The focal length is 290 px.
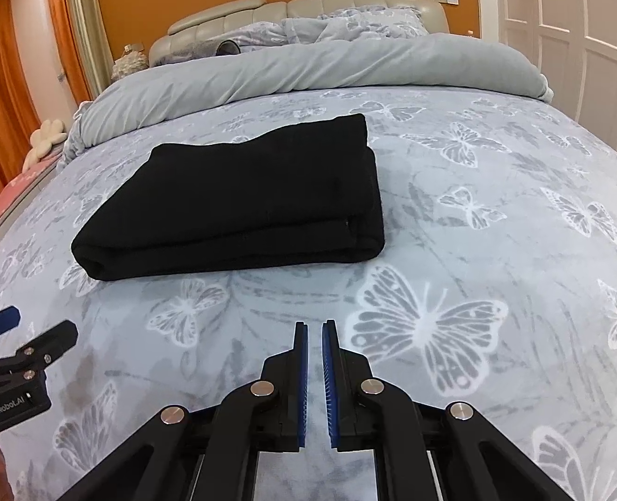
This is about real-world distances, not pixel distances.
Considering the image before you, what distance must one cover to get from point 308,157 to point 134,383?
0.236 m

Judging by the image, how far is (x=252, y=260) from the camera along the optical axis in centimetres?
23.1

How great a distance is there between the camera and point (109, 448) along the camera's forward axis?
13.0cm

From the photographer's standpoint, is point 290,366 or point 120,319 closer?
point 290,366

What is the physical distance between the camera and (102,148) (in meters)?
0.787

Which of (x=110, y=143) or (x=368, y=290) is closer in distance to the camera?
(x=368, y=290)

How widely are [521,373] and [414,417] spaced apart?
0.134 metres

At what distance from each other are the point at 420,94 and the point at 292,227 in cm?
60.4

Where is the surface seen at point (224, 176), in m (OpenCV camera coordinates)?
(-0.079, -0.070, 0.258)

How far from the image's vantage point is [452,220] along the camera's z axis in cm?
24.7

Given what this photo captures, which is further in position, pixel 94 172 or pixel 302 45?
pixel 302 45

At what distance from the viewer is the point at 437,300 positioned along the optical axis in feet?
0.619

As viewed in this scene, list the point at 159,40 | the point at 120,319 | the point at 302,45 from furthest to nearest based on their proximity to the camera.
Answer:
the point at 159,40, the point at 302,45, the point at 120,319

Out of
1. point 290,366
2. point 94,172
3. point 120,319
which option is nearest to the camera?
point 290,366

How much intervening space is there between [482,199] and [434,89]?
55.7cm

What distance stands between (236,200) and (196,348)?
0.390ft

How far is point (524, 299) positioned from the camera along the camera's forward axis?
17.2 centimetres

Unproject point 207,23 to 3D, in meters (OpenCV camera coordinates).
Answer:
(-0.628, -1.406, 1.288)

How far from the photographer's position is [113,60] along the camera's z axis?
1.549m

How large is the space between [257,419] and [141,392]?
0.154 metres

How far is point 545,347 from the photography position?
0.141 meters

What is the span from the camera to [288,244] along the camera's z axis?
8.41 inches

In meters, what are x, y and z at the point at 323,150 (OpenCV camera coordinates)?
(0.013, -0.091, 0.251)
